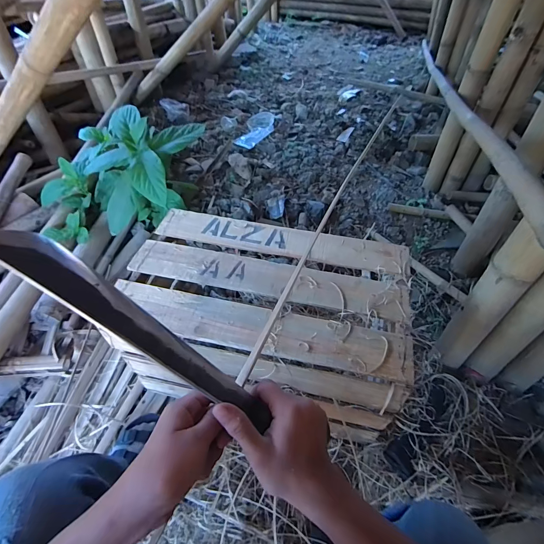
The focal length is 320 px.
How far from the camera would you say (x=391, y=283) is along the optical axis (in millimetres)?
637

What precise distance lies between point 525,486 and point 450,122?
1.267m

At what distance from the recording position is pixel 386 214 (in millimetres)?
1396

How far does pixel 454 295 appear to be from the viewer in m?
1.027

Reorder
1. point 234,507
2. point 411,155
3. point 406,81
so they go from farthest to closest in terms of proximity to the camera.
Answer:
point 406,81
point 411,155
point 234,507

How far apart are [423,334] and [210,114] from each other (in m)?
1.732

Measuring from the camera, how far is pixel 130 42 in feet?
6.171

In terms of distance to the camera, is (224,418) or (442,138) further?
(442,138)

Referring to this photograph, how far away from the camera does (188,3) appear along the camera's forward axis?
224.8cm

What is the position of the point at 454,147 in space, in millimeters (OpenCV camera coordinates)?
(775, -529, 1337)

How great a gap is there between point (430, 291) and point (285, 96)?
68.24 inches

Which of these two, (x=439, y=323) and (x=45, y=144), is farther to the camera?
(x=45, y=144)

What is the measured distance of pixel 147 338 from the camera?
0.268 m

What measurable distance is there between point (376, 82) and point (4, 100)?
7.646 ft

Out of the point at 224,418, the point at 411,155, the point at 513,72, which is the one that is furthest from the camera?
the point at 411,155

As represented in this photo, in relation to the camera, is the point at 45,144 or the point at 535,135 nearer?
the point at 535,135

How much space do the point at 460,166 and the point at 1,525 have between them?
164.9 cm

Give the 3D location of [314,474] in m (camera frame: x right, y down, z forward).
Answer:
(0.040, 0.190, 0.293)

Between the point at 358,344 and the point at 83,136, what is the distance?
1.307 metres

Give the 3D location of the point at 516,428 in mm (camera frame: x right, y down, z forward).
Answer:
(603, 387, 767)

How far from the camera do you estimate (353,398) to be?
0.550m

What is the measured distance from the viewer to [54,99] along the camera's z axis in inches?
59.89

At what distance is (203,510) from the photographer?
0.669 metres
